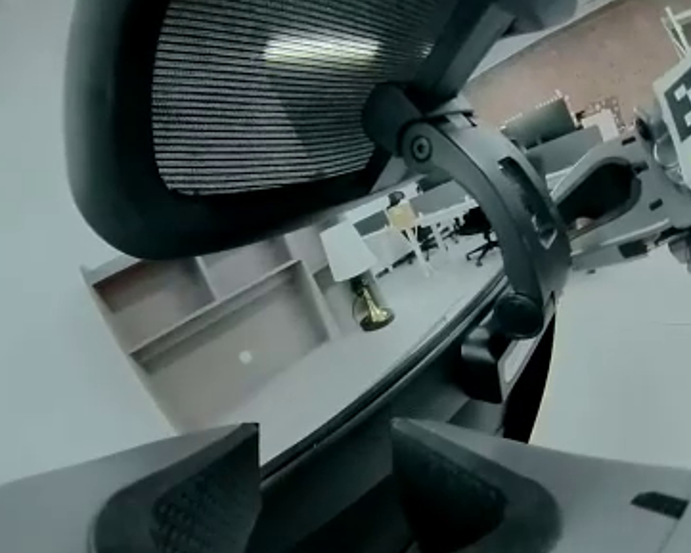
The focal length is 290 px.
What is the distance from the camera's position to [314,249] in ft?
3.499

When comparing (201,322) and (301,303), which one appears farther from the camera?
(301,303)

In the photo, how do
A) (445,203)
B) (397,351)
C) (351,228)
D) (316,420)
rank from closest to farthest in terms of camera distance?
(316,420), (397,351), (351,228), (445,203)

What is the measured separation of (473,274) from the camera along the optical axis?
2943mm

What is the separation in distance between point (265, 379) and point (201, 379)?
222 mm

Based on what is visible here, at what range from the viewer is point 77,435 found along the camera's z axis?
0.548m

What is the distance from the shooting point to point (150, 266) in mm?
757

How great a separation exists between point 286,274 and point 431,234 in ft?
10.974

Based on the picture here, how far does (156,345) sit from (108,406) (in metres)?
0.226

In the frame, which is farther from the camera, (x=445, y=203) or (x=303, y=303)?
(x=445, y=203)

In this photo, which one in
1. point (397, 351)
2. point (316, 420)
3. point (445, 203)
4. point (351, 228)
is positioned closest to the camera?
point (316, 420)

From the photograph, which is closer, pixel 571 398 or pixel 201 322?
pixel 201 322

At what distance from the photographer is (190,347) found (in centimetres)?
82.6

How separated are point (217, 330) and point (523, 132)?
8.893ft

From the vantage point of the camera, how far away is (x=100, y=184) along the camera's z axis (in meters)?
0.103

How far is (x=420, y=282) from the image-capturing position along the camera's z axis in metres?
3.516

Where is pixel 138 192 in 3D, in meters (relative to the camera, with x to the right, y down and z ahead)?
(-0.095, -0.040, 0.113)

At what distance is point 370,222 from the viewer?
408.4cm

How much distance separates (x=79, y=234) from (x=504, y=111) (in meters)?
5.926

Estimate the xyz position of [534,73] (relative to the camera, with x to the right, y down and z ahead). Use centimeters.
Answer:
(315.7, -335.7, 379.8)

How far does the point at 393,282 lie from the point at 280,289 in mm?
3175

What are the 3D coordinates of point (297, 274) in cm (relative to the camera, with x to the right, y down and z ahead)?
(-17.2, -0.7, 102.7)

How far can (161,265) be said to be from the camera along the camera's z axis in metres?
0.776
